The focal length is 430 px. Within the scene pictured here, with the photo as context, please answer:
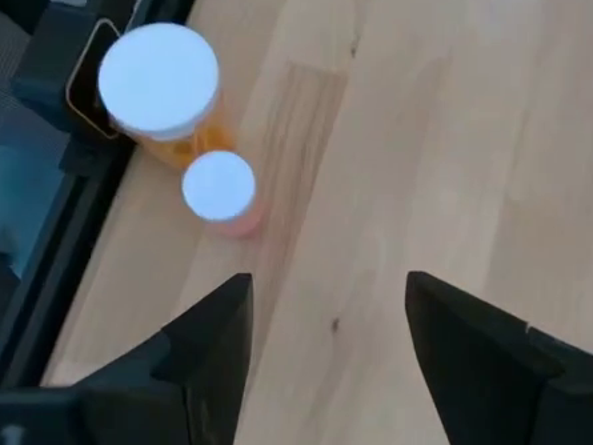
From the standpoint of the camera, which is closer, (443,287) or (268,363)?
(443,287)

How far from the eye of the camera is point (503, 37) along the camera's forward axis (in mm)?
234

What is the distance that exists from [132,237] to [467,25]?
21.4 centimetres

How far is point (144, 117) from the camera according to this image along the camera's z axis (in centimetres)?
15.9

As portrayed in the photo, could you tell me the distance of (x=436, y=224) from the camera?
21.6 cm

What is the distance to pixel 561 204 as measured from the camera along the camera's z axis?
21.5 cm

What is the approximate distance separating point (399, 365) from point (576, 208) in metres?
0.119

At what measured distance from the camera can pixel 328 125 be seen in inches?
8.97

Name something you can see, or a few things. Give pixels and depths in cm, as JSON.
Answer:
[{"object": "small pink bottle", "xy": [221, 192], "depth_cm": 15.8}, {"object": "bigger orange bottle", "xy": [161, 95], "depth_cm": 16.0}]

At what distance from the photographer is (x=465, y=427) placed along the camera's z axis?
0.085m

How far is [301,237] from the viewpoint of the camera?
0.712 ft

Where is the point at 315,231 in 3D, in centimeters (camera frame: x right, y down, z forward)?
(0.9, 0.4, 21.7)

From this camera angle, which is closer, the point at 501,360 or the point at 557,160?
the point at 501,360

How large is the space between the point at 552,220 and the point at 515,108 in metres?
0.062

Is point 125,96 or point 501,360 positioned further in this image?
point 125,96

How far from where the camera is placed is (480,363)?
3.05 inches

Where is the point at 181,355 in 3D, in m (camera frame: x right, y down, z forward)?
(-0.017, 0.020, 0.065)

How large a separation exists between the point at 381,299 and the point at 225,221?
0.302 feet
